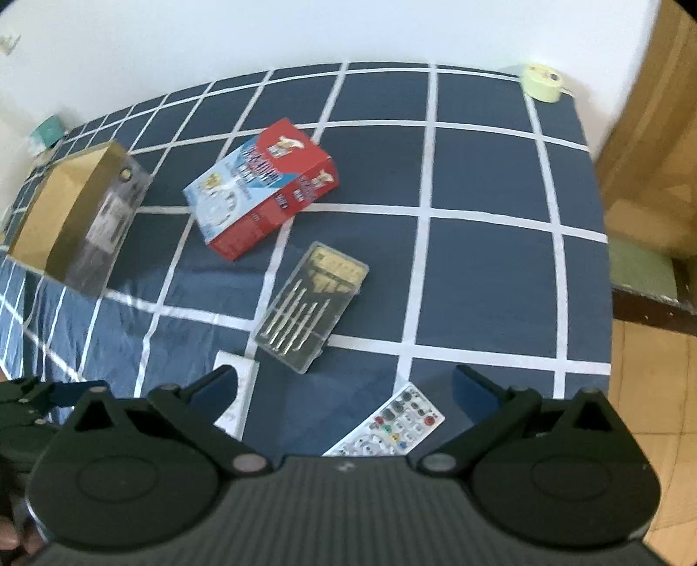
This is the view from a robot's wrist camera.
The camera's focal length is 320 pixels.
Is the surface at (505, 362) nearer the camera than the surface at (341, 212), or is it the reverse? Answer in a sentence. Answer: Of the surface at (341, 212) and the surface at (505, 362), the one nearer the lens is the surface at (505, 362).
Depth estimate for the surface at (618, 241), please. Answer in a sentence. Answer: The estimated depth of the surface at (618, 241) from the camera is 750 millimetres.
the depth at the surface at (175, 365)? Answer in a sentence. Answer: Seen from the camera, the surface at (175, 365) lies at a depth of 333 millimetres.
